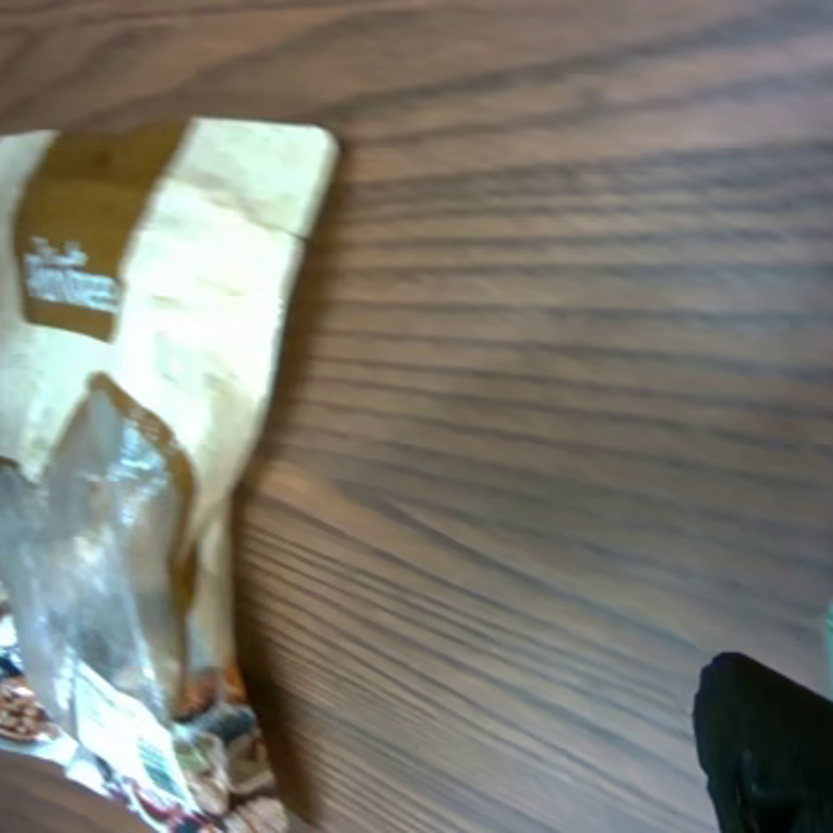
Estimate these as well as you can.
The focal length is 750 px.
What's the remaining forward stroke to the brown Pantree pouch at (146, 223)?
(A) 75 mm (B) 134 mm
B
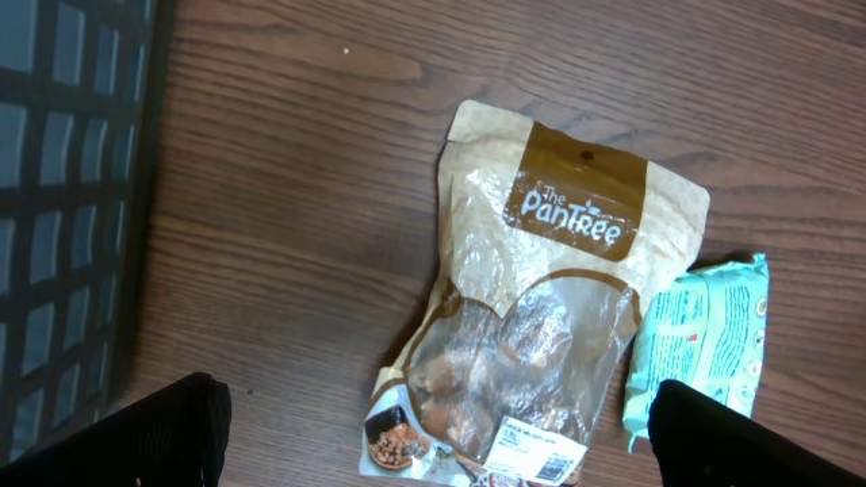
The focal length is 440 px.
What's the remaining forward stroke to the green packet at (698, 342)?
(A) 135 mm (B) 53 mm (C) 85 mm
A
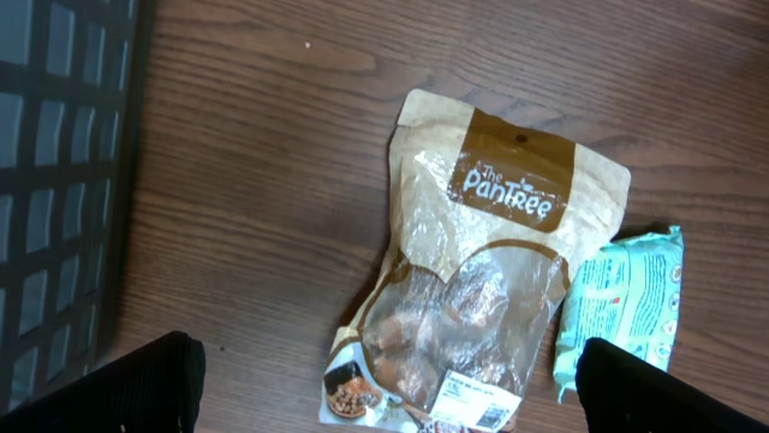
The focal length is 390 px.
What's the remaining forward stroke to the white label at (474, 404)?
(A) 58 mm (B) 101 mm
B
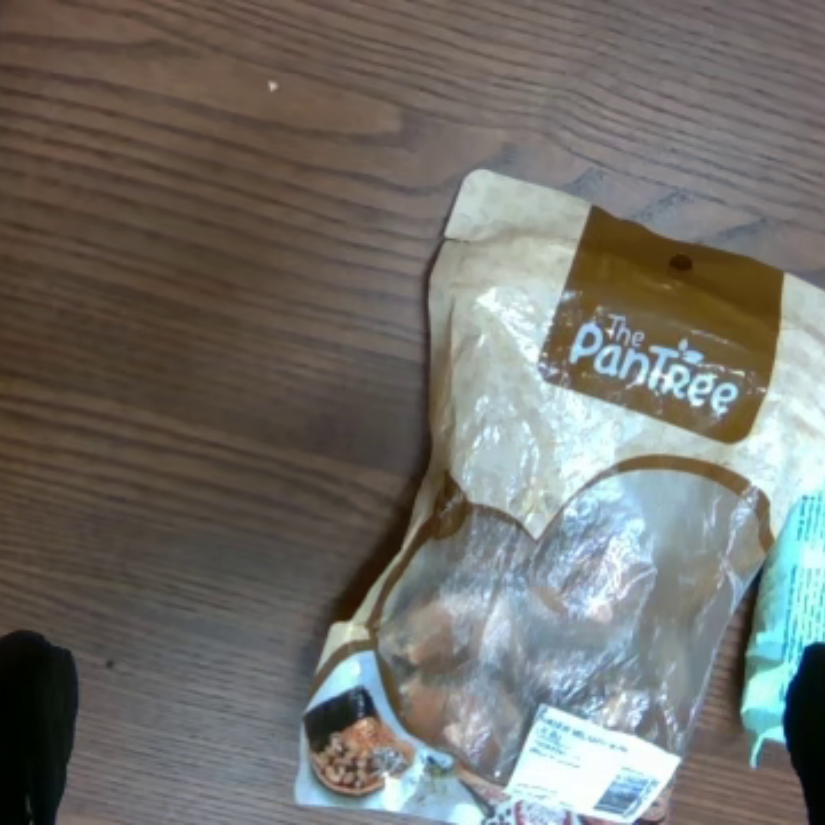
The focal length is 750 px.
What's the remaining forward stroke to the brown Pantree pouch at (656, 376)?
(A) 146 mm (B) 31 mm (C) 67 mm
A
